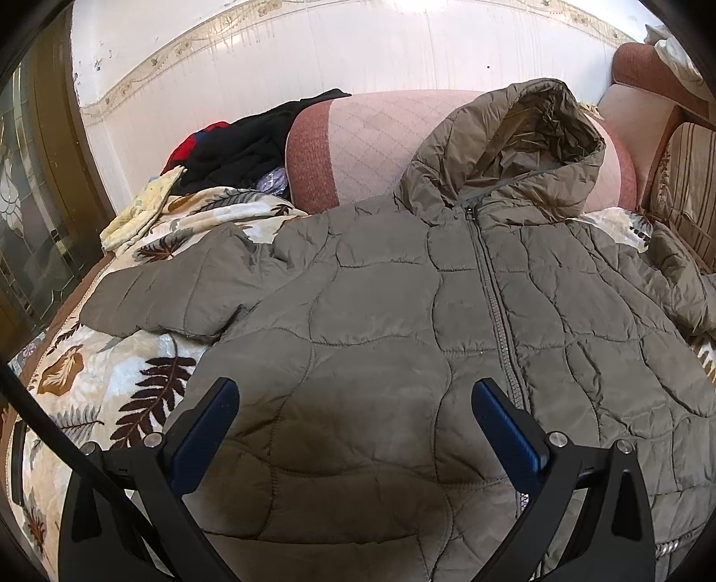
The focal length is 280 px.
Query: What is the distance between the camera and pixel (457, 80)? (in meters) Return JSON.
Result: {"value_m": 0.510}
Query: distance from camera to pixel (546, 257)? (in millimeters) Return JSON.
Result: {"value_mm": 254}
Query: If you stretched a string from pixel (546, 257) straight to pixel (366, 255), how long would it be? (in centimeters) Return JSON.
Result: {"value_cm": 20.4}
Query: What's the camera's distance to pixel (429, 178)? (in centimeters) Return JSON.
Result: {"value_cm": 31.0}
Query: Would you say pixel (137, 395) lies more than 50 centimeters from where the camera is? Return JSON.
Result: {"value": false}
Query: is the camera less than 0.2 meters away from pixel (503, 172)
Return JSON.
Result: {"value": false}
